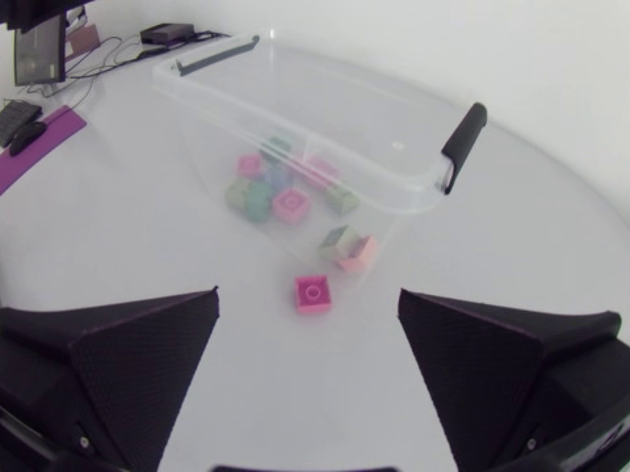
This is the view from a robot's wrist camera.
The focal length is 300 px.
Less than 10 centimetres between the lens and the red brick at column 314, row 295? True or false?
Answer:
False.
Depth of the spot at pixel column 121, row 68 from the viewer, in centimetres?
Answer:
69.8 centimetres.
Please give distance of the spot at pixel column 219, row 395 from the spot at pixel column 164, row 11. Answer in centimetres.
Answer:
141.6 centimetres.
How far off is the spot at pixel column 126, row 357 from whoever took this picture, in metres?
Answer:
0.051 metres.
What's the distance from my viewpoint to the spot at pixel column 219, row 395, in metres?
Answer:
0.230 metres.
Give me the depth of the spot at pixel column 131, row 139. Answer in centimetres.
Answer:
44.7 centimetres.
